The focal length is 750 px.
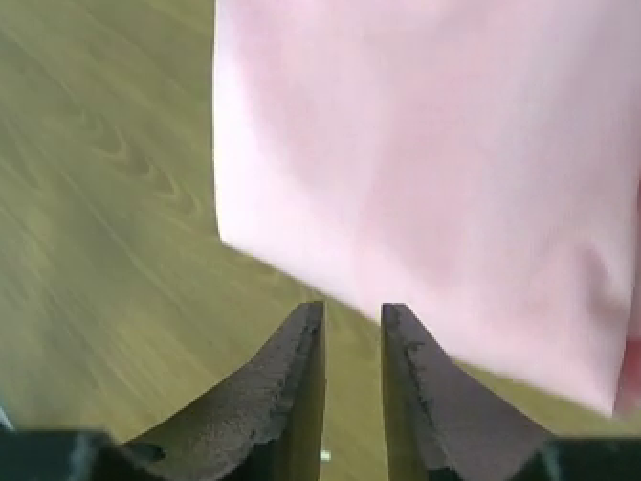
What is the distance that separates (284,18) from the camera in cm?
29.7

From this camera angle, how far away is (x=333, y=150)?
0.903 feet

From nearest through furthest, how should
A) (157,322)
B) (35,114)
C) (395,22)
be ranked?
(395,22)
(157,322)
(35,114)

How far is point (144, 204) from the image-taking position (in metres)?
0.450

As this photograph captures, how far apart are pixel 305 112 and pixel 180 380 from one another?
20.9 cm

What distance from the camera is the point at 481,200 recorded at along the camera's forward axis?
22.2 cm

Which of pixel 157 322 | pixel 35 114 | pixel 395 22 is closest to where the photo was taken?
pixel 395 22

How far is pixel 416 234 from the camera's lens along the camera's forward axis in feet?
0.784

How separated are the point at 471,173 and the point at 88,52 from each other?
346 mm

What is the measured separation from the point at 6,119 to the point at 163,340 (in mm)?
275

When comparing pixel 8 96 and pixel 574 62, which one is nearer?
pixel 574 62

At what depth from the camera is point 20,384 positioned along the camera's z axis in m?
0.621

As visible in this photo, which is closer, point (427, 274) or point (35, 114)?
point (427, 274)

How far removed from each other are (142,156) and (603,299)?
0.313 metres

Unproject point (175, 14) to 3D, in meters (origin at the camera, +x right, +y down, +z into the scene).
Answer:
(-0.079, -0.124, 0.412)

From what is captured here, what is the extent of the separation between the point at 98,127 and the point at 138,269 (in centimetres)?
9.9

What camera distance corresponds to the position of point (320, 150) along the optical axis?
0.919 feet

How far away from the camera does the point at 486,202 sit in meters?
0.221

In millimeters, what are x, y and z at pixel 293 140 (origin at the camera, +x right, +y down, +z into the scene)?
(-10, -39, 291)

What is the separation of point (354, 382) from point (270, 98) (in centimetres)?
12.6

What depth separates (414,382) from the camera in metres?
0.102

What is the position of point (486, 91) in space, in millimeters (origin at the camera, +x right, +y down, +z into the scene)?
(52, -46, 230)
